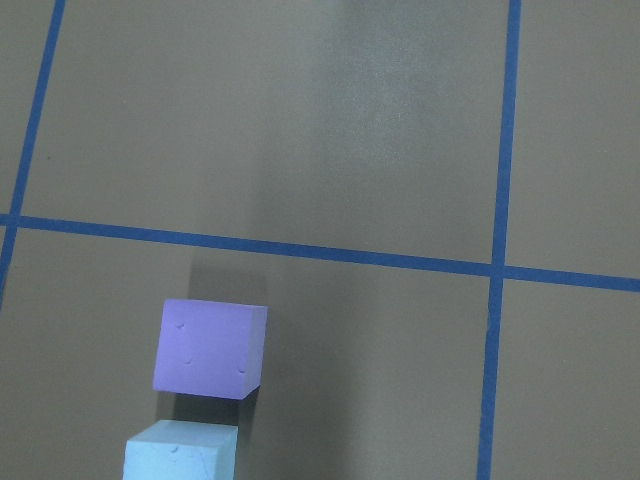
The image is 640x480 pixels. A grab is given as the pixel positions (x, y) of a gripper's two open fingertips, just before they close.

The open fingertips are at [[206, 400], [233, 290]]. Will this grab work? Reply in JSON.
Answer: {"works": true}

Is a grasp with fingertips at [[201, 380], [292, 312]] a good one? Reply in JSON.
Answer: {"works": false, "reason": "finger_hits_object"}

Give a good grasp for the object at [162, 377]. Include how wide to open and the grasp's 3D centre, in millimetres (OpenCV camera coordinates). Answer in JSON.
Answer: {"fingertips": [[198, 402], [230, 286]], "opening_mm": 85, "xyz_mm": [-76, 76, 333]}

